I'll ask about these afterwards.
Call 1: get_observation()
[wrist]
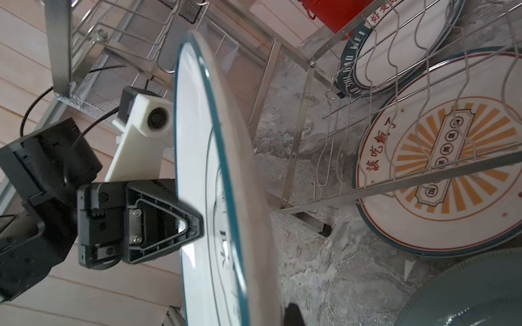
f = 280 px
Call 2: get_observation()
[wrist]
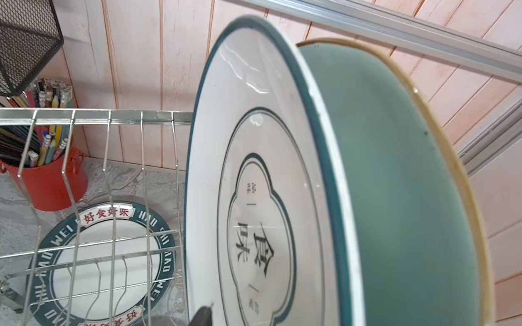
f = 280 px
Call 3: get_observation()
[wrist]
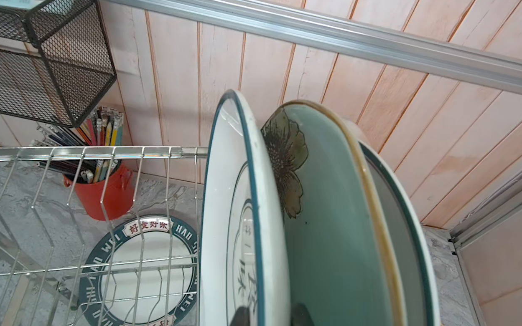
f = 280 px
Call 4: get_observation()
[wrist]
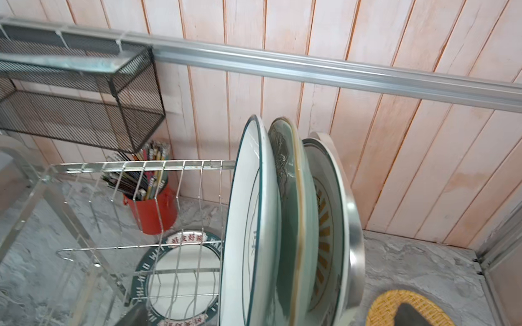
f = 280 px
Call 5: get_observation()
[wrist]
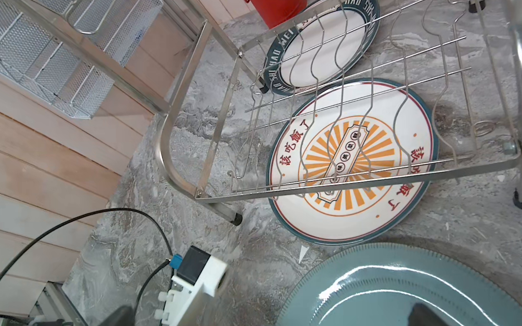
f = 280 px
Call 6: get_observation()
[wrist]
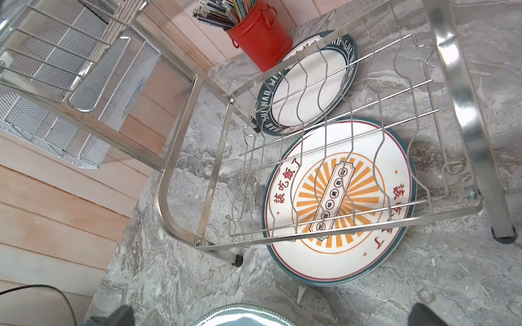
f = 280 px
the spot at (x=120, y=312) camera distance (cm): 8.6
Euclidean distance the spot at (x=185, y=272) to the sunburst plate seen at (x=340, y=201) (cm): 29.5
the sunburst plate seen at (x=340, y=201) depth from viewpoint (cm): 33.8
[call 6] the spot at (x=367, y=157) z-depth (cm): 33.9
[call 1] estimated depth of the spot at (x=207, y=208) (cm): 18.9
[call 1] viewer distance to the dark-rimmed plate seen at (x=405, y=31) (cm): 39.5
